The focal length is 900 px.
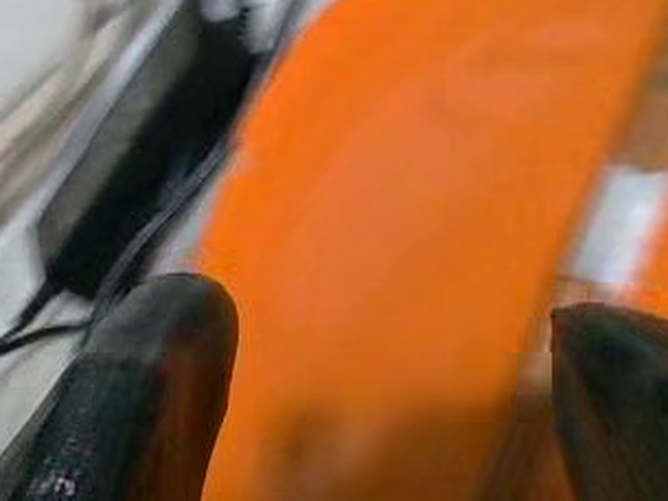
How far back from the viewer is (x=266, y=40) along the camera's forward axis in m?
0.365

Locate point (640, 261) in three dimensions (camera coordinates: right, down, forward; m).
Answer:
(0.054, 0.002, 0.157)

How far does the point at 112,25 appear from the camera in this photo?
0.384 meters

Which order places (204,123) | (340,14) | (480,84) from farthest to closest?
(204,123)
(340,14)
(480,84)

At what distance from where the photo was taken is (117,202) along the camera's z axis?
36.6 cm

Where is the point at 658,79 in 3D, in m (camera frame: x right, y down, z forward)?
(0.064, -0.034, 0.177)

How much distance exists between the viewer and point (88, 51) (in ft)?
1.277

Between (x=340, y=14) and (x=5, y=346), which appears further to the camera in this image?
(x=5, y=346)

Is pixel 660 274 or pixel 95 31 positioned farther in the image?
pixel 95 31

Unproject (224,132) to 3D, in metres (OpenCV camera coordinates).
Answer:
(-0.045, -0.047, 0.358)

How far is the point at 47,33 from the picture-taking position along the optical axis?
1.267 ft

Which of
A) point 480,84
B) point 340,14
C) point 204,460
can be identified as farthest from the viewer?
point 340,14

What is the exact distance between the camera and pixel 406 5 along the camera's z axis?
0.269 m

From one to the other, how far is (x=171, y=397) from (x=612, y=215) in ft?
0.358

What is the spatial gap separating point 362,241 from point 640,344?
161 mm

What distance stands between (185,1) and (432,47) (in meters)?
0.161

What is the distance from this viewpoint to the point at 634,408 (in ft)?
0.264

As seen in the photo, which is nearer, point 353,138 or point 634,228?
point 634,228

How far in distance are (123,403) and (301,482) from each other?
149 millimetres

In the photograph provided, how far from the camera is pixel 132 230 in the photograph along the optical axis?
36.9 cm

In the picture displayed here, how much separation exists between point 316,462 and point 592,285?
0.287 ft

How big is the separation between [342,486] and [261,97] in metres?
0.154

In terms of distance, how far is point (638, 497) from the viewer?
80mm
